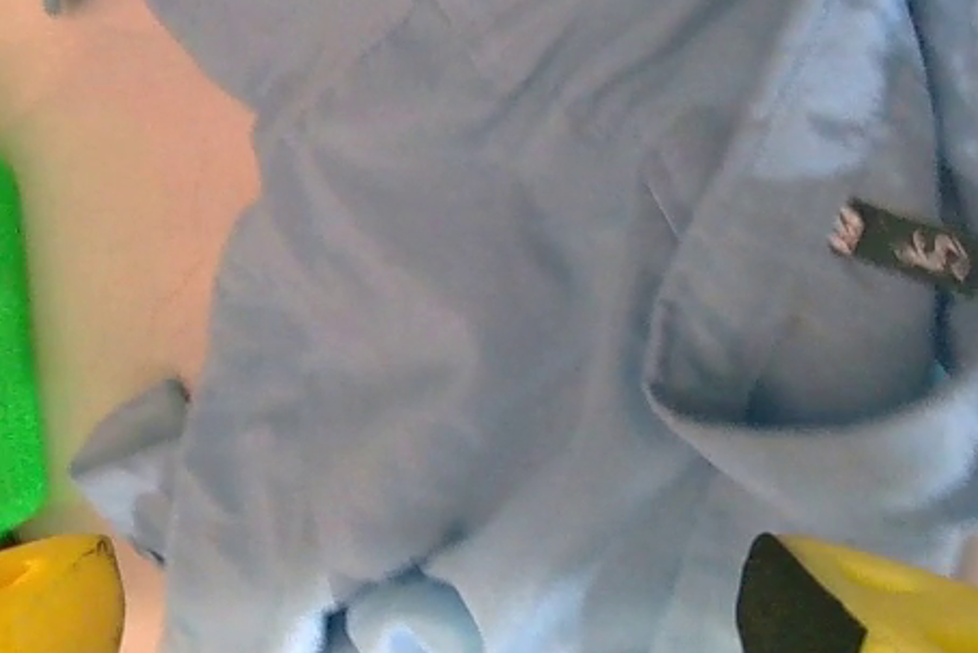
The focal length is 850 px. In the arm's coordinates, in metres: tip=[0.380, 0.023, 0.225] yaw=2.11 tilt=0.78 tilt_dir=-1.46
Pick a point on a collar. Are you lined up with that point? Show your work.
Collar: at (858, 276)
Going straight down, the gripper lands at: (887, 312)
Offset right in the image ≈ -0.008 m
Offset up in the image ≈ 0.010 m
Image right, in the arm's axes = (cos(yaw), sin(yaw)) = (cos(2.11), sin(2.11)) = (-0.513, 0.858)
Image up, in the arm's axes = (-sin(yaw), cos(yaw)) = (-0.858, -0.513)
Move = offset right · image right + offset up · image up = -0.008 · (-0.513, 0.858) + 0.010 · (-0.858, -0.513) = (-0.004, -0.012) m
Target = tip + move = (0.380, 0.023) + (-0.004, -0.012) = (0.376, 0.011) m
Length of the move = √((-0.004)² + (-0.012)²) = 0.013 m
Lined up (within 0.02 m)? 0.013 < 0.02, so yes
